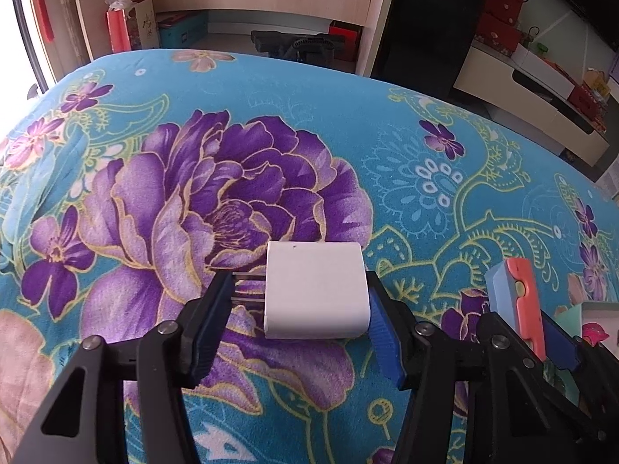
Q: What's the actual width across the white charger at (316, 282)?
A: about 41 millimeters
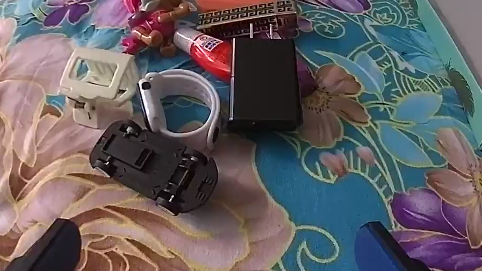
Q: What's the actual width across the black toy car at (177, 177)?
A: about 34 millimeters
